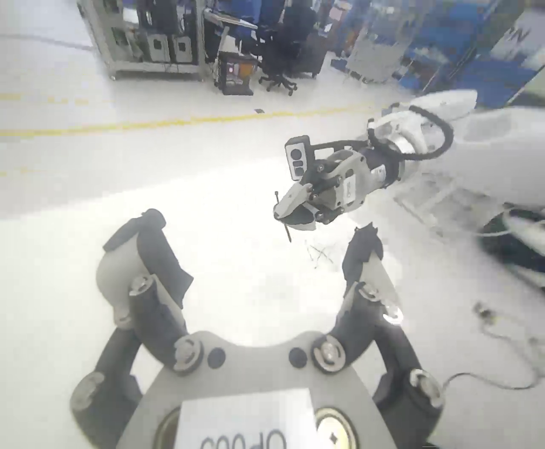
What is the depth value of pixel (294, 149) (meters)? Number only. 0.30
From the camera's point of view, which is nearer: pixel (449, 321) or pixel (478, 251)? pixel (449, 321)
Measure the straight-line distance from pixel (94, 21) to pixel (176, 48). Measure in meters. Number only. 0.84
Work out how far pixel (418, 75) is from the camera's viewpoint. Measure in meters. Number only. 4.44
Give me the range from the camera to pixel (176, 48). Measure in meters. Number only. 2.51
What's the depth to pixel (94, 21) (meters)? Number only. 2.05
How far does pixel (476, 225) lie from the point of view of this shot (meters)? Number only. 1.81
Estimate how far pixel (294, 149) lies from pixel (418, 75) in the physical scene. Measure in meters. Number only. 6.43
